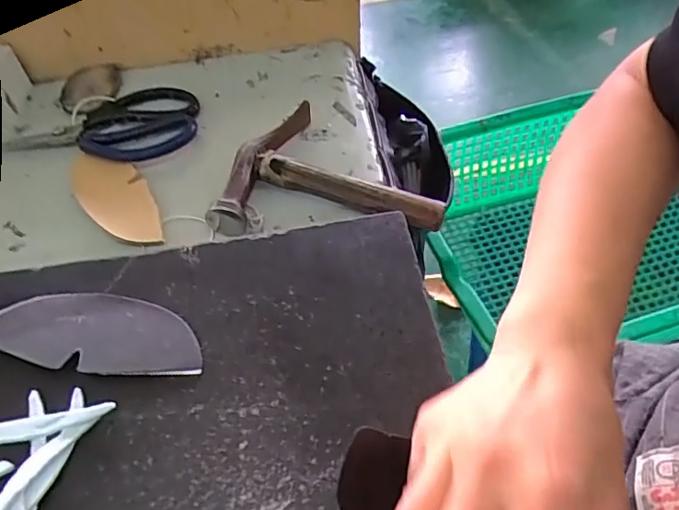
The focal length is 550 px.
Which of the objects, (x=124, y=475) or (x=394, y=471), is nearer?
(x=394, y=471)

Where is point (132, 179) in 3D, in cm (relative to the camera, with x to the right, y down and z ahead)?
(-17.3, -6.3, 46.2)

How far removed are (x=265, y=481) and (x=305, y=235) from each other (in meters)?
0.16

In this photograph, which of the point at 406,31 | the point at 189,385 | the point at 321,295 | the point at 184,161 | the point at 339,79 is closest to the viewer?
the point at 189,385

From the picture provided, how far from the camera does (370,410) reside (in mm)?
293

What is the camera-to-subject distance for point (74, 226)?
0.43m

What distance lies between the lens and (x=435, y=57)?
1876mm

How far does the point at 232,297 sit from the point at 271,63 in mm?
307

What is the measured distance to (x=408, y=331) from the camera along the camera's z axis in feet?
1.06

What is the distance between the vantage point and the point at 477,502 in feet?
0.65

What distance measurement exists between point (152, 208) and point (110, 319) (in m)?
0.12

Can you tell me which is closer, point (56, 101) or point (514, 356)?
point (514, 356)

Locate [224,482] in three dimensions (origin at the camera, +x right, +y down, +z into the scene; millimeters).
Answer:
(-57, 114, 277)

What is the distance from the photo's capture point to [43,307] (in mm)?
350

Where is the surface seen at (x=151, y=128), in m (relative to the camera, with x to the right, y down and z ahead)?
(-0.171, -0.115, 0.505)

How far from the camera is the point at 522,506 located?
19.2cm

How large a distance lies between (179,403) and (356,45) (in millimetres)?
431

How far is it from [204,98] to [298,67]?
0.10m

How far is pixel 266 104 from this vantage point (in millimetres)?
536

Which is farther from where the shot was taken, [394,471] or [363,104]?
[363,104]

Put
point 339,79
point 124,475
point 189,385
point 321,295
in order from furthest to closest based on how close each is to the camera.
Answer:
1. point 339,79
2. point 321,295
3. point 189,385
4. point 124,475

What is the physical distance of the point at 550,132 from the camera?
789mm

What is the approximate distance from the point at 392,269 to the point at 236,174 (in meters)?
0.15
